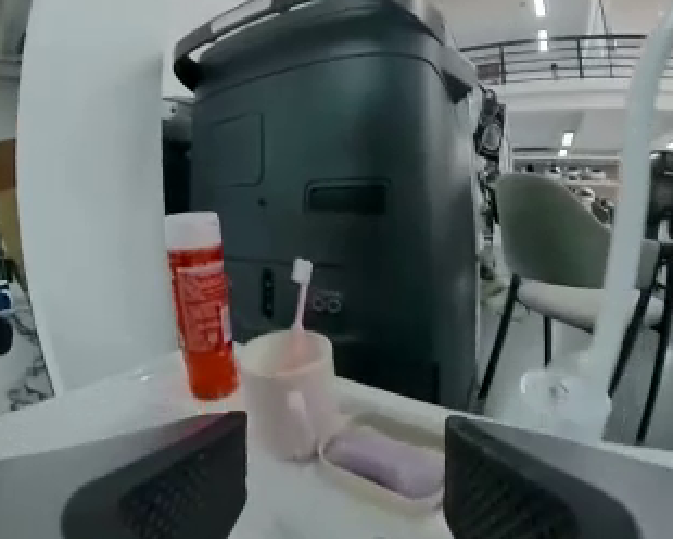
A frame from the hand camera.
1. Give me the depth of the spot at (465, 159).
52.2 centimetres
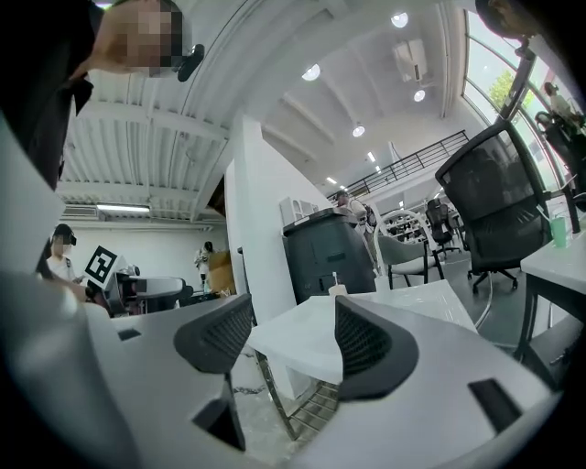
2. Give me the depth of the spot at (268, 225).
99.9 centimetres
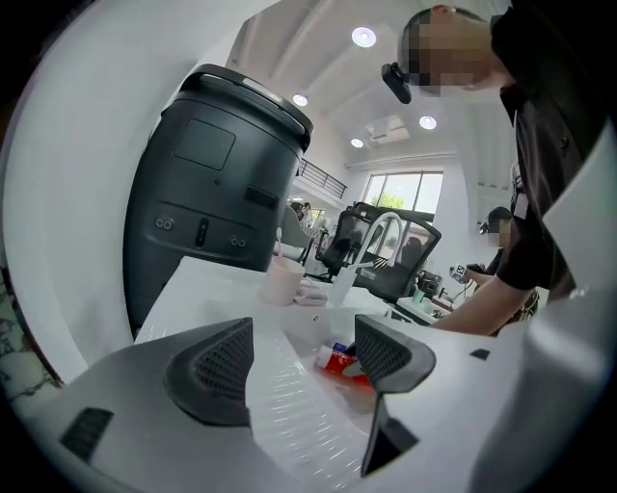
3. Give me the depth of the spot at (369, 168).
568.8 centimetres
